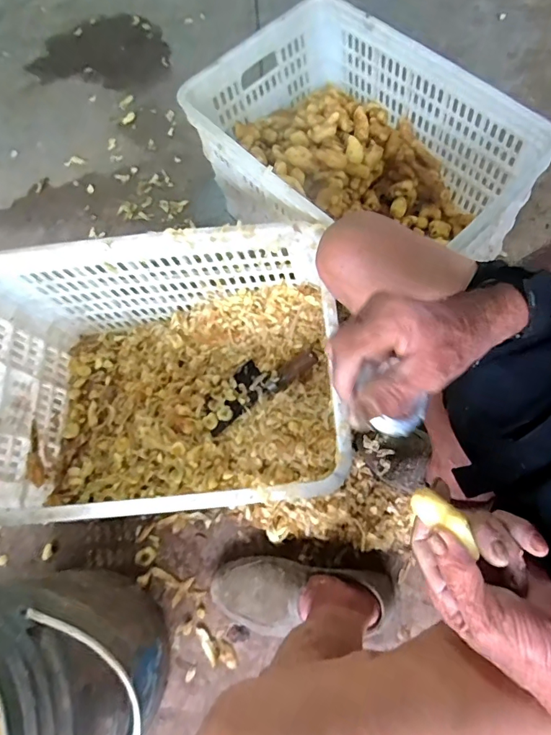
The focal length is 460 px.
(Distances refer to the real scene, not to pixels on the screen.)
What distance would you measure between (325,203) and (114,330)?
46.9cm

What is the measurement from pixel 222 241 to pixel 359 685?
1.708 ft

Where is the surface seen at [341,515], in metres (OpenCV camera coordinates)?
(0.108, 0.228, 0.730)

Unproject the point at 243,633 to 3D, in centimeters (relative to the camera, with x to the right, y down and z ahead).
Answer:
(-4.2, 40.2, 75.3)

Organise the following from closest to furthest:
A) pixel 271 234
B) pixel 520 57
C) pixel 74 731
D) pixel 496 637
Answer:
pixel 496 637 < pixel 74 731 < pixel 271 234 < pixel 520 57

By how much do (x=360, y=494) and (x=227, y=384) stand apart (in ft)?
0.942

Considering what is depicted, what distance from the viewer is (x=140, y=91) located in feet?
4.001

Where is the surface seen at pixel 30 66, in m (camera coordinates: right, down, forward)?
(-0.663, -0.828, 1.269)

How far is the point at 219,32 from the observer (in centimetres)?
120.4

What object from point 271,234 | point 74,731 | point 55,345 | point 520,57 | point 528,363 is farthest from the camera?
point 520,57

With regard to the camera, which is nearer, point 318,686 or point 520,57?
point 318,686

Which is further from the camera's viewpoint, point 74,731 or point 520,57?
point 520,57

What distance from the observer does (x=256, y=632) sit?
71.9cm

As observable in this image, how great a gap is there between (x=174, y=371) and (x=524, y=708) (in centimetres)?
66.1

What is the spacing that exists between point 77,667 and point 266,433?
0.351 metres

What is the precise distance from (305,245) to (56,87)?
40.43 inches

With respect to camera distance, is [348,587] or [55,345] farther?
[55,345]

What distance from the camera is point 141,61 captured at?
1.221 metres

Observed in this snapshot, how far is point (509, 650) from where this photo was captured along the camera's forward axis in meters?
0.290

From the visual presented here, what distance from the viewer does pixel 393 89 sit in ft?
2.612

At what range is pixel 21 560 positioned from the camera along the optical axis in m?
0.846

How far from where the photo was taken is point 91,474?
2.743ft

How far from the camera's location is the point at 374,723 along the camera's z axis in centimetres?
29.0
